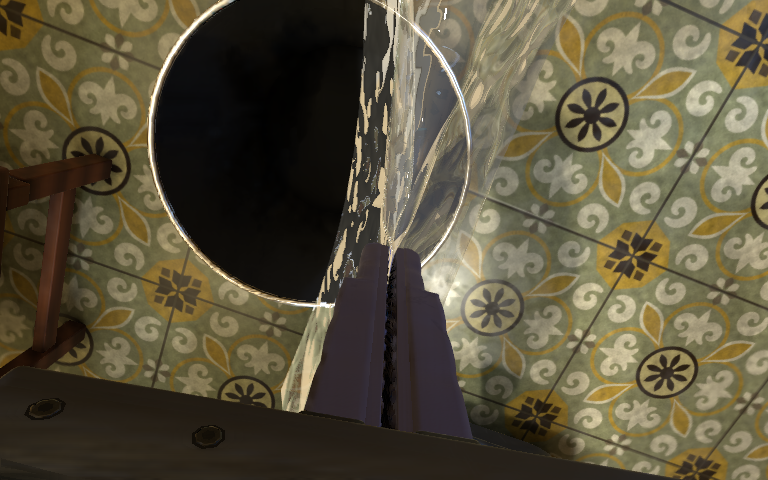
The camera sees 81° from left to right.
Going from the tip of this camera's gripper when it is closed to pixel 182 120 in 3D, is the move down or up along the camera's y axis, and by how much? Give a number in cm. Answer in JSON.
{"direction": "up", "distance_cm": 11.8}

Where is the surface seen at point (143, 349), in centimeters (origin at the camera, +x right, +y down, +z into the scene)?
(-38.0, 17.3, 71.0)

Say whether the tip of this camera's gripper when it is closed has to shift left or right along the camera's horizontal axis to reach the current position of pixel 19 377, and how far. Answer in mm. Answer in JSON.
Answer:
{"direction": "left", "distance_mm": 59}

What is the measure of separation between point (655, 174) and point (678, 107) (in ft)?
0.289

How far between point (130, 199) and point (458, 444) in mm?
678

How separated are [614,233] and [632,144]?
124mm

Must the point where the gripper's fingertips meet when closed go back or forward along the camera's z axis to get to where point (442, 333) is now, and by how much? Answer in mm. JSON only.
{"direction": "back", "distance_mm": 74}

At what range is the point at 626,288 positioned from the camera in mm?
661

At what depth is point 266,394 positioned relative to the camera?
28.79 inches

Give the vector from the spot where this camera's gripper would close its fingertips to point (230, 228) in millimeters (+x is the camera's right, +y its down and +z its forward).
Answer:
(-152, -25, 233)

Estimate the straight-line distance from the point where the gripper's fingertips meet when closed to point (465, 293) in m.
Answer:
0.481

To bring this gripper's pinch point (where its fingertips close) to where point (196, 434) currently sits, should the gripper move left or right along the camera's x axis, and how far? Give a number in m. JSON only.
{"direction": "left", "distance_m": 0.029}

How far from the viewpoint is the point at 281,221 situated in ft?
1.748

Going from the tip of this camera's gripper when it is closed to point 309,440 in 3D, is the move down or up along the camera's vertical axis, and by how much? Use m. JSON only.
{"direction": "down", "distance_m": 0.017}

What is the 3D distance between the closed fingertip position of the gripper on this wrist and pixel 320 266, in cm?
26.4

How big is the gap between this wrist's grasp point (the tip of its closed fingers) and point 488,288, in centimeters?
48.6

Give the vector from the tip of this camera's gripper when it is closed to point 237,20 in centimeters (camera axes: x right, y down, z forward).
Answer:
(-11.8, -18.8, 14.9)

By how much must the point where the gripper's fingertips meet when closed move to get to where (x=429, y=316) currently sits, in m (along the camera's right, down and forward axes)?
(0.013, 0.010, -0.066)

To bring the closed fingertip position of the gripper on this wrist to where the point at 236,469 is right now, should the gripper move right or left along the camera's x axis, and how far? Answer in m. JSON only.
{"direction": "left", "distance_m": 0.022}

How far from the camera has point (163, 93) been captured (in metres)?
0.347
